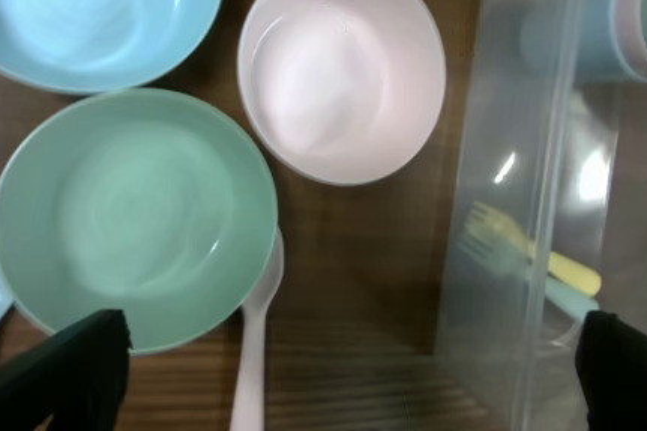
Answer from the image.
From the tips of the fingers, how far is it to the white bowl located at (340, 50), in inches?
Estimated at 9.0 in.
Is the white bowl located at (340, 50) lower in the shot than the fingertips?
No.
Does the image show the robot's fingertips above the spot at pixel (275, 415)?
Yes.
